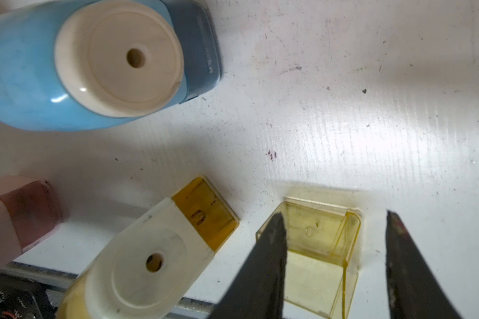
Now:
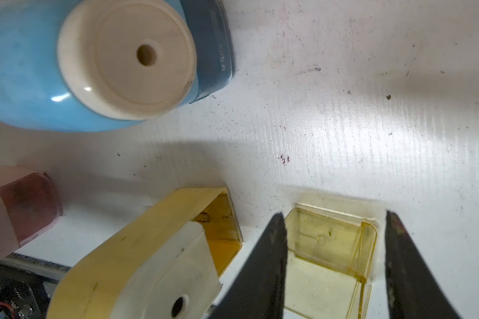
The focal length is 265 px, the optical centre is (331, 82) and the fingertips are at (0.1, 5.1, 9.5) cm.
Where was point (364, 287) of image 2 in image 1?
[347, 271]
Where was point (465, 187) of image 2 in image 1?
[439, 172]
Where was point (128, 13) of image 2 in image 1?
[118, 21]
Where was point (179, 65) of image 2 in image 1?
[167, 67]
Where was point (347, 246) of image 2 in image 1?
[333, 235]
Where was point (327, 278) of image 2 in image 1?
[316, 269]
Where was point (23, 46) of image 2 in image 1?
[23, 53]
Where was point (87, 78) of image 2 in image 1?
[82, 80]
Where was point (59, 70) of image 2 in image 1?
[57, 73]
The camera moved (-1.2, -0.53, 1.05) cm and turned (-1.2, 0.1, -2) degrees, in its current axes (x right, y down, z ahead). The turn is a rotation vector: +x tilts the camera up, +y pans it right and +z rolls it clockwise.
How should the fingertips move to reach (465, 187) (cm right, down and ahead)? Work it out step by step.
In image 1: (439, 172)
Lens distortion: small
Corrected for the turn = (439, 172) rotated by (1.2, -0.1, 2) degrees = (435, 169)
Disparity in x = 435 - 465 = -30 px
Pixels from centre = 435 - 331 = 104 px
Depth = (focal length · move right - pixels from centre · move ahead) / disparity = (265 · (-1.2) - 104 · 1.05) / (-30) = (-318 - 109.2) / (-30) = -427.2 / (-30) = 14.2 cm
Right of the camera ≈ 7.2 cm
Down from the camera ≈ 5.2 cm
Offset = (right, down, depth) - fingertips = (7.2, 5.2, 14.2) - (0.1, 5.1, 9.5) = (7.1, 0.1, 4.7) cm
Between the fingers? no
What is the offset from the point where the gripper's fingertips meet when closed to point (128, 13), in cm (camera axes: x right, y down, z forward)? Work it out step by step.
In image 1: (118, 21)
Lens distortion: small
Corrected for the turn = (118, 21) rotated by (1.2, -0.1, 2) degrees = (118, 8)
Disparity in x = 118 - 128 = -10 px
Pixels from centre = 118 - 331 = -213 px
Depth = (focal length · move right - pixels from centre · move ahead) / disparity = (265 · (-1.2) - (-213) · 1.05) / (-10) = (-318 - (-223.65)) / (-10) = -94.35 / (-10) = 9.4 cm
Right of the camera ≈ -7.3 cm
Down from the camera ≈ -2.3 cm
Offset = (right, down, depth) - fingertips = (-7.3, -2.3, 9.4) - (0.1, 5.1, 9.5) = (-7.4, -7.4, -0.1) cm
Between the fingers? no
